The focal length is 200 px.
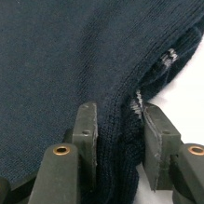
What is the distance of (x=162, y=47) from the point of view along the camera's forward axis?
3.56 inches

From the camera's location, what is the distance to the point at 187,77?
3.97 inches

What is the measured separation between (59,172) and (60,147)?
0.012m

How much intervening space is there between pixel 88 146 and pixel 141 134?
2.6 cm

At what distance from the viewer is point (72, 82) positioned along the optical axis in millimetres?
114

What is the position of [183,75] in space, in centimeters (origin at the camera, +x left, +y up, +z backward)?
(-4.1, 1.3, -10.2)

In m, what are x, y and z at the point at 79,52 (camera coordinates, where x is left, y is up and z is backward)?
(0.014, 0.031, -0.126)

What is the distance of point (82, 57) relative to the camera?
0.123 metres

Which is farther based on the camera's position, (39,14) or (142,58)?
(39,14)

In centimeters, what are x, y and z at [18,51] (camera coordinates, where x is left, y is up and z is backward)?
(6.6, 3.9, -15.8)

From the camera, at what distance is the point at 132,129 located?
8.4 cm

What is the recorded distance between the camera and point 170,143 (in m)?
0.068

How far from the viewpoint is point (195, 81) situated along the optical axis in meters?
0.113

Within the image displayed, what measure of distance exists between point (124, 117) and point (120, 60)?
0.096 ft

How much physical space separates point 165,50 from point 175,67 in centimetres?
1.5

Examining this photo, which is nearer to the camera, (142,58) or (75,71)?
(142,58)

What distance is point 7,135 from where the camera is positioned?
0.367 ft

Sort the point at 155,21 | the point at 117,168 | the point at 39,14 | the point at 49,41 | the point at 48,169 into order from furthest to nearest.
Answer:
1. the point at 39,14
2. the point at 49,41
3. the point at 155,21
4. the point at 117,168
5. the point at 48,169

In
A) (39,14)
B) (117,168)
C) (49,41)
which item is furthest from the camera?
(39,14)

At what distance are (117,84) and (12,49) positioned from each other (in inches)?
4.41

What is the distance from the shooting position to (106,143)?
8.0 cm

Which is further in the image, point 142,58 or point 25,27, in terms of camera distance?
point 25,27

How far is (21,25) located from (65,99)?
100 millimetres
